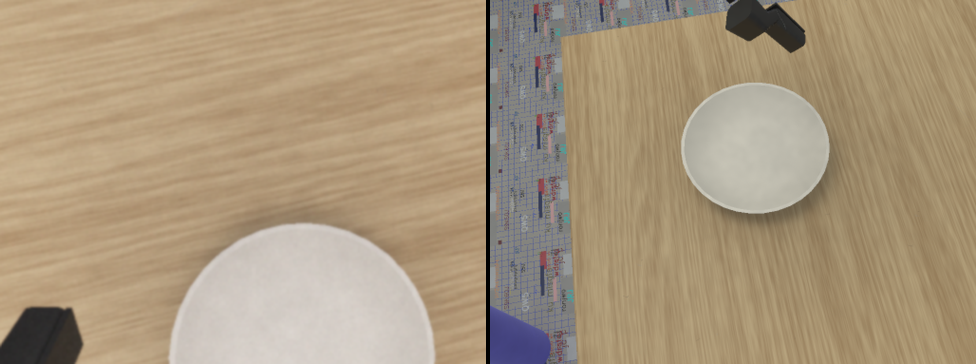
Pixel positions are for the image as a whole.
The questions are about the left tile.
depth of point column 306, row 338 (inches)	14
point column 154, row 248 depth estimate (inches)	14
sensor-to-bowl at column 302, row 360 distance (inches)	14
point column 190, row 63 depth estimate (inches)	15
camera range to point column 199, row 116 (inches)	15
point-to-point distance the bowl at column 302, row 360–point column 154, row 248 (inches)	4
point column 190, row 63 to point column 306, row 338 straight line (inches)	7
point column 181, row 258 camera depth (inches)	14
